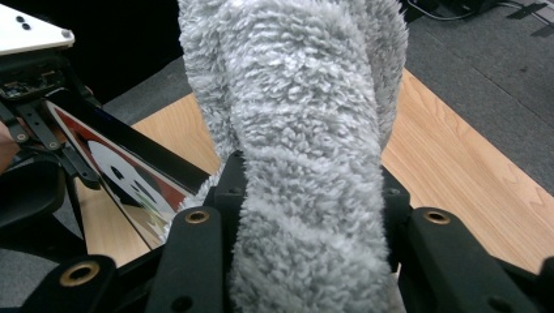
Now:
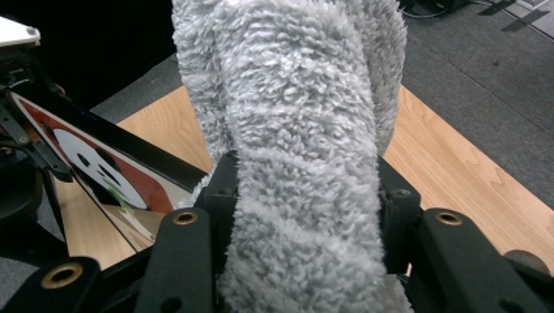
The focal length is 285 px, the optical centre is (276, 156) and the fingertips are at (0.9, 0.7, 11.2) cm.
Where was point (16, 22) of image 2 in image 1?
[52, 25]
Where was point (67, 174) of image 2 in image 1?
[95, 182]
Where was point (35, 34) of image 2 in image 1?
[70, 37]
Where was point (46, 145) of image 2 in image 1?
[76, 152]
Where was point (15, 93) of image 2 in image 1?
[51, 102]
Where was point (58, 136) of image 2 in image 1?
[92, 146]
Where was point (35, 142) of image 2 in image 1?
[65, 148]
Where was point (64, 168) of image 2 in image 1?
[93, 176]
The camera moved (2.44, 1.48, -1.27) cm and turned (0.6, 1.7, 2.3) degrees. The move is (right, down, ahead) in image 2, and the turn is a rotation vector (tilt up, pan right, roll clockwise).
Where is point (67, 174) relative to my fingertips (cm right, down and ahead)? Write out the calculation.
Match in image 1: (95, 182)
Lens distortion: small
Without the rotation = (95, 182) rotated by (-0.6, -1.7, -2.3) degrees = (84, 193)
Shift in y = 193 - 174 = 19 px
Pixels from centre = 193 - 156 = 37 px
Depth = (focal length * move down - pixels from centre * move ahead) / shift = (285 * 1.48 - 37 * (-1.27)) / 19 = (421.8 - (-46.99)) / 19 = 468.79 / 19 = 24.7 cm
Right of the camera ~ -18.3 cm
Down from the camera ~ 1.6 cm
From the fingertips = (right, down, depth) - fingertips = (-18.3, 1.6, 24.7) - (0.9, 0.7, 11.2) = (-19.2, 0.9, 13.5) cm
Would the fingertips close on that exact spot? no
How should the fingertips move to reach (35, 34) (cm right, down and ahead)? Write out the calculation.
Match in image 1: (70, 37)
Lens distortion: small
Without the rotation = (70, 37) rotated by (-0.6, -1.7, -2.3) degrees = (53, 47)
Shift in x = 53 - 35 = 18 px
Pixels from centre = 53 - 276 = -223 px
Depth = (focal length * move right - pixels from centre * move ahead) / shift = (285 * 2.44 - (-223) * (-1.27)) / 18 = (695.4 - 283.21) / 18 = 412.19 / 18 = 22.9 cm
Right of the camera ~ -19.5 cm
Down from the camera ~ -9.9 cm
From the fingertips = (right, down, depth) - fingertips = (-19.5, -9.9, 22.9) - (0.9, 0.7, 11.2) = (-20.4, -10.6, 11.7) cm
Would the fingertips close on that exact spot? no
